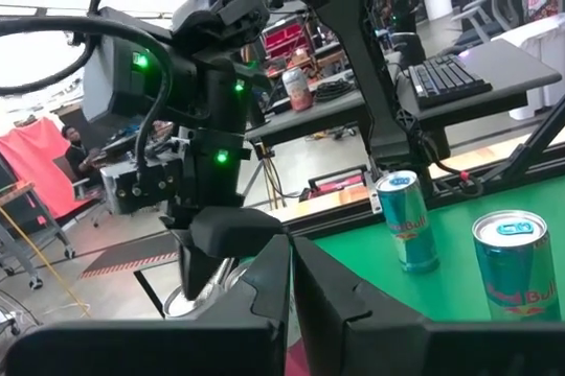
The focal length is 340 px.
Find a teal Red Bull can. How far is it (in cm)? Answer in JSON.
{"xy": [513, 241], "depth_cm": 26.8}
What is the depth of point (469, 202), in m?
0.55
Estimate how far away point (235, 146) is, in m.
0.28
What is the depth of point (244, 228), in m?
0.23
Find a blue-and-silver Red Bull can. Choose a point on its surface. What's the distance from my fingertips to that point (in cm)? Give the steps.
Where the fingertips would meet: at (290, 250), depth ≈ 11.0 cm
Blue-and-silver Red Bull can: at (399, 189), depth ≈ 41.4 cm
Ahead = object depth − fingertip depth = 41.4 − 11.0 = 30.4 cm
Right of the fingertips ≈ 16.1 cm
Down from the fingertips ≈ -2.1 cm
Total distance = √(ahead² + right² + down²) = √(30.4² + 16.1² + (-2.1)²) = 34.5 cm
